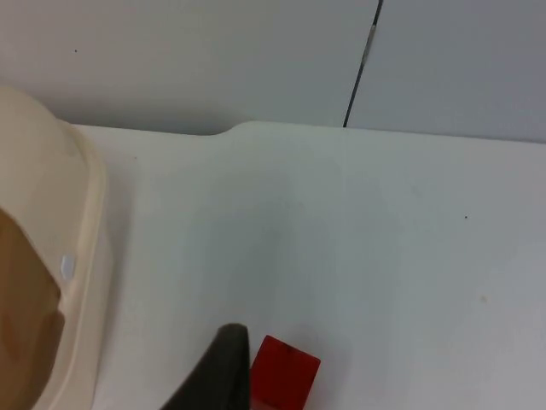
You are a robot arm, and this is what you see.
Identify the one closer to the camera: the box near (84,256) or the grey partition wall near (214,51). It's the box.
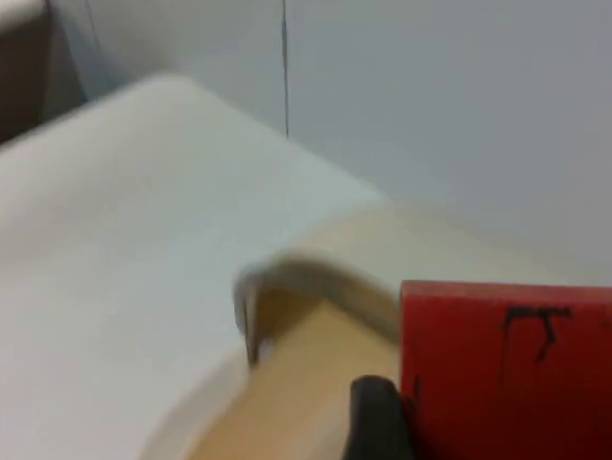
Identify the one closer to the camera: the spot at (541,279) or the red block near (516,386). It's the red block near (516,386).
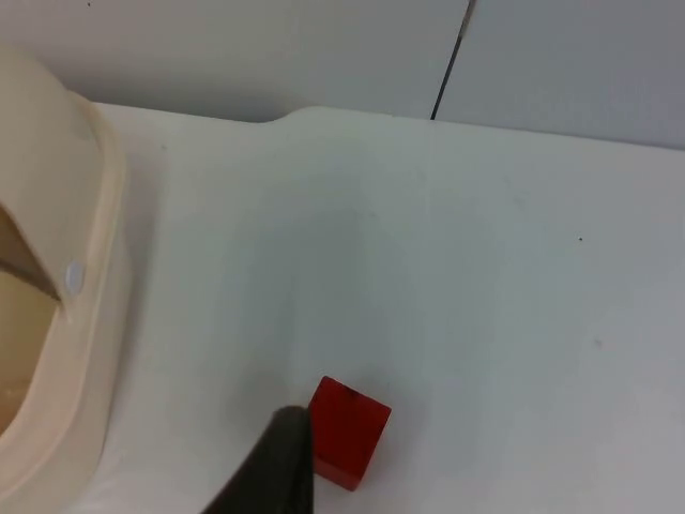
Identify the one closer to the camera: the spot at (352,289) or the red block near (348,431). It's the red block near (348,431).
